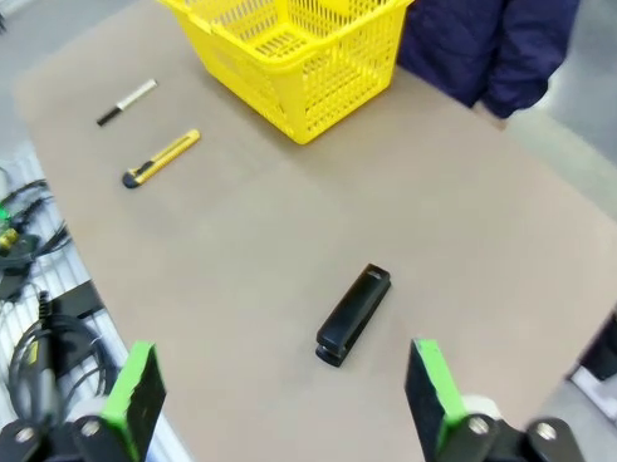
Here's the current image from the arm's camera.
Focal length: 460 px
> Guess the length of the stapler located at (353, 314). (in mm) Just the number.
120
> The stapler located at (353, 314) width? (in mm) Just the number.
37
